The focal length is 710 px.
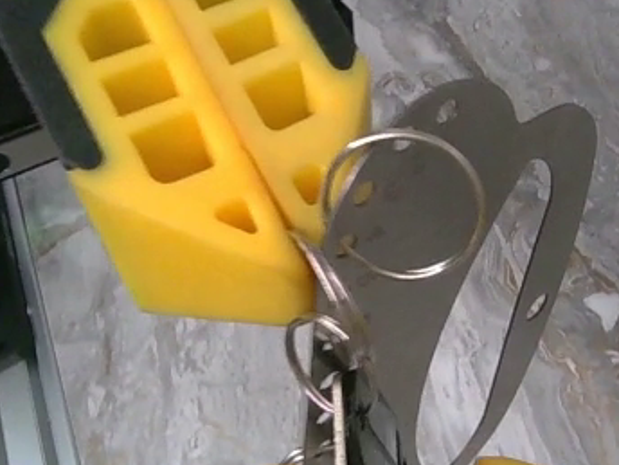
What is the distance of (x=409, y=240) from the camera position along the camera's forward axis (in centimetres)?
11.4

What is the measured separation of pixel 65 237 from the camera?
50.5cm

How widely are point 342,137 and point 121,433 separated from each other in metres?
0.34

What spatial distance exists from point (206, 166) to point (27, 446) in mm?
368

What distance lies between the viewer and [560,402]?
33.8 cm

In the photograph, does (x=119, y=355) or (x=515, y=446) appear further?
(x=119, y=355)

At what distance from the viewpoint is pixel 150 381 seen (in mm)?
422

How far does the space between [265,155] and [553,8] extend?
0.43 meters

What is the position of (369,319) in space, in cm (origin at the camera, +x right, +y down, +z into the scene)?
(1.0, 1.4, 11.4)

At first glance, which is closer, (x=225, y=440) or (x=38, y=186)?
(x=225, y=440)

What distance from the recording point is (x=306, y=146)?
109mm

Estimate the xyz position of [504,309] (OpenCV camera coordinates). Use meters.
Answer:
(0.106, 0.041, 0.373)

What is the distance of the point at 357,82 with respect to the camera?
0.376ft

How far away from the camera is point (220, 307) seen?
0.380 feet

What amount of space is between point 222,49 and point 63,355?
1.234 feet

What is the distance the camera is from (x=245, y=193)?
10.6 cm

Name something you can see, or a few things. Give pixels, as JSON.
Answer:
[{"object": "thin wire keyring", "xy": [315, 269]}, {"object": "larger wire ring", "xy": [409, 206]}]

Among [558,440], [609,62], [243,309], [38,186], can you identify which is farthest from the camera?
[38,186]
